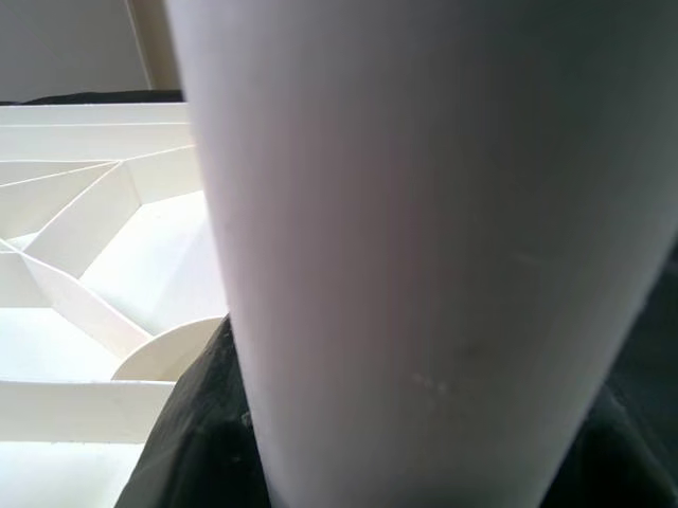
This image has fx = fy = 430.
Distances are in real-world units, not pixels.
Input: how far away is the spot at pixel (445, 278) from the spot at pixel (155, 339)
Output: 5.7 inches
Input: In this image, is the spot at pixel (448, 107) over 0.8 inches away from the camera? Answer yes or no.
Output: yes
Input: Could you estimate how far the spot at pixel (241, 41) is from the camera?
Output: 1.7 inches
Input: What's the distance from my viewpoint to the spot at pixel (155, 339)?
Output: 6.5 inches
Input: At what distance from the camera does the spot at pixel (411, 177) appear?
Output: 1.7 inches
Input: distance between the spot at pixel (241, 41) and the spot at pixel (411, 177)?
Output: 0.9 inches
